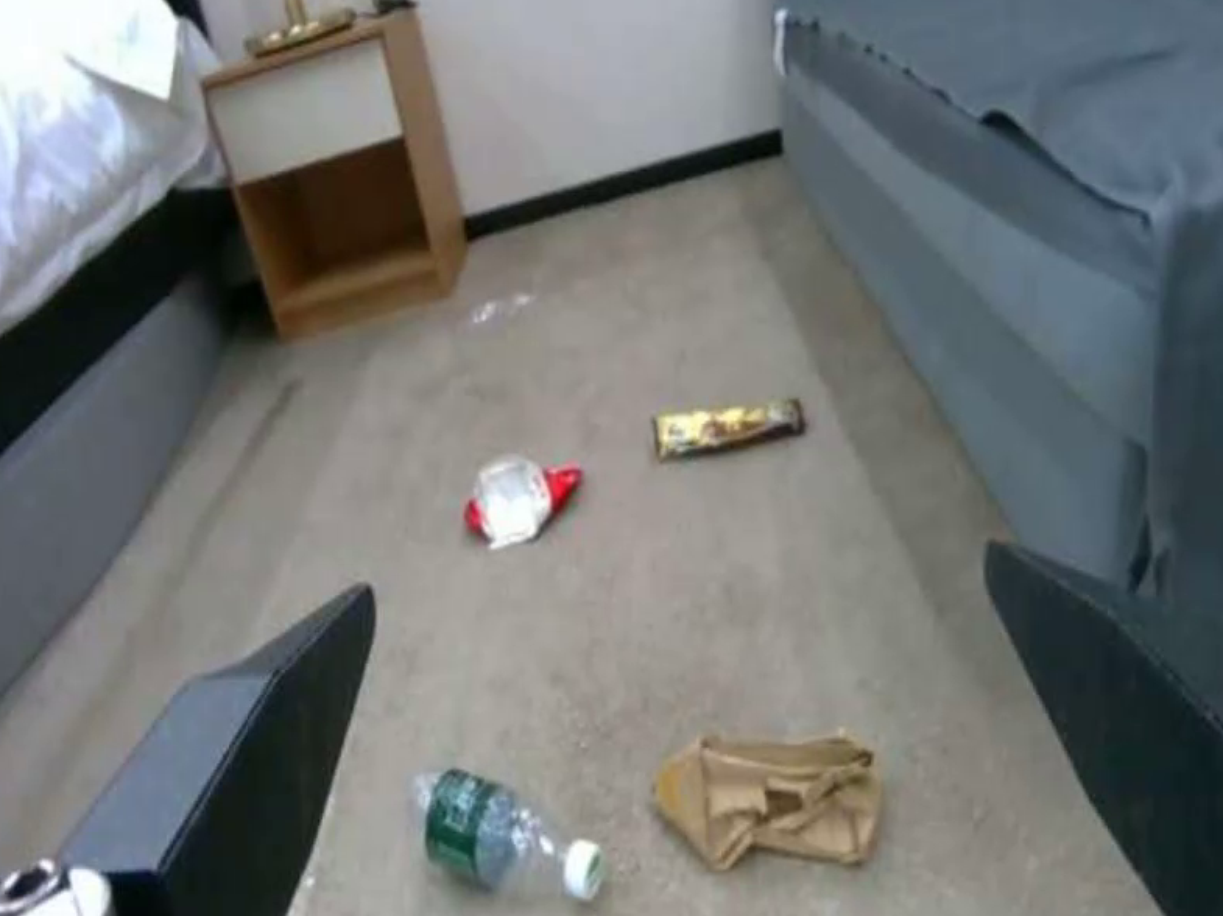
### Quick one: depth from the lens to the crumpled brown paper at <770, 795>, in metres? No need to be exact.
0.60

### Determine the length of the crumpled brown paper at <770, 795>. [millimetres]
178

